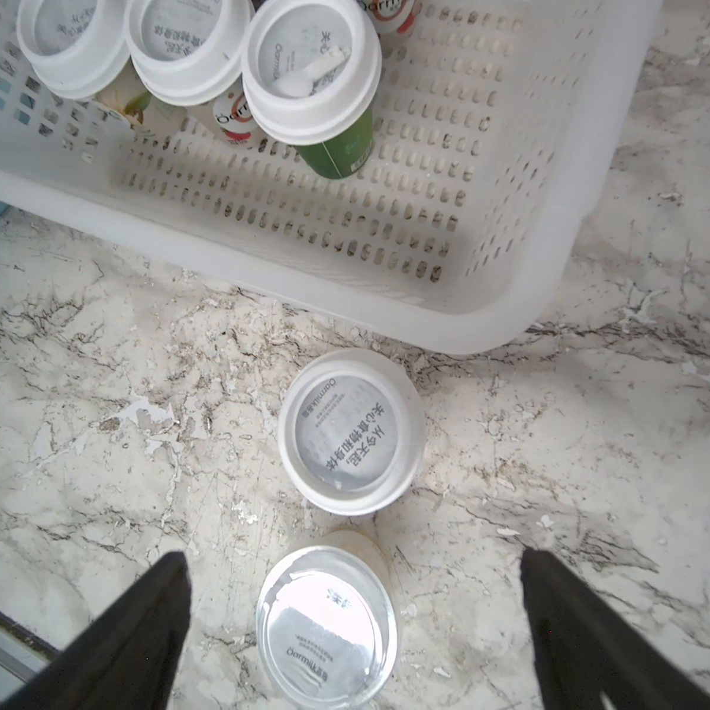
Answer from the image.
Taking the point where the gripper's fingers meet when closed as the origin, give the x, y, z location of the lid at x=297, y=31 in meters along the camera axes, x right, y down, z forward.
=> (-0.024, -0.194, 0.095)
